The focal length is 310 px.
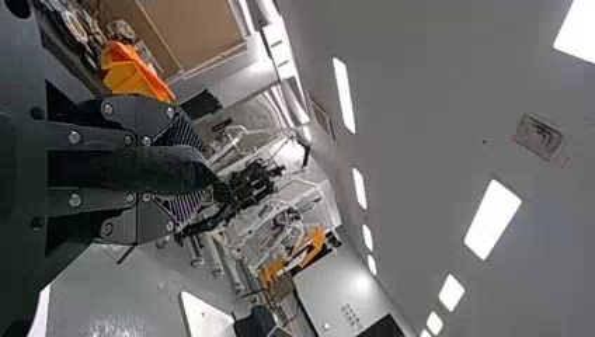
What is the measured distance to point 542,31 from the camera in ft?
5.25

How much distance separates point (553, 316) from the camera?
9.070 ft

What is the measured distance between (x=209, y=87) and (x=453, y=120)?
4202 mm

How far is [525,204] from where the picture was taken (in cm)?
234.6

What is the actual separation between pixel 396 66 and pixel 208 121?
11.209 feet

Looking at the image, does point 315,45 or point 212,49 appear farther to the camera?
point 315,45

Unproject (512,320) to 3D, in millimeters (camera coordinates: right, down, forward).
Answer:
(2398, 1753, 3439)

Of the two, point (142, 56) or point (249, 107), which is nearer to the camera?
point (142, 56)

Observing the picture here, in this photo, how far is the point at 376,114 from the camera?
3.84 m

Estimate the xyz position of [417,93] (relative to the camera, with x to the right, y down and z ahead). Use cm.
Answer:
(108.4, -69.4, 286.0)

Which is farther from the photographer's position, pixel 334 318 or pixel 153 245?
pixel 334 318

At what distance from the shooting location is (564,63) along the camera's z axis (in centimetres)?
158.5

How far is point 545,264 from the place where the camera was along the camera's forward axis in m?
2.51

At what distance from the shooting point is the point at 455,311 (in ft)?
16.05

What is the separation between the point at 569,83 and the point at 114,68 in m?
2.24

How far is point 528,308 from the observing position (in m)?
3.05

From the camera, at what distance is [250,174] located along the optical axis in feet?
10.67

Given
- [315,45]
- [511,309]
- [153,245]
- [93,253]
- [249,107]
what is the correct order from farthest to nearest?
[249,107] > [315,45] > [511,309] > [153,245] > [93,253]

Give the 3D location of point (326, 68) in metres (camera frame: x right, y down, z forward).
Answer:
(0.354, -1.462, 4.498)

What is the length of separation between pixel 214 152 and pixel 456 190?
2.78 meters

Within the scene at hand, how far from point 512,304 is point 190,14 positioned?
471.7 centimetres

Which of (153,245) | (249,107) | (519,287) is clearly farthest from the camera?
(249,107)

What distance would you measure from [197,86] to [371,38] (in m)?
3.39
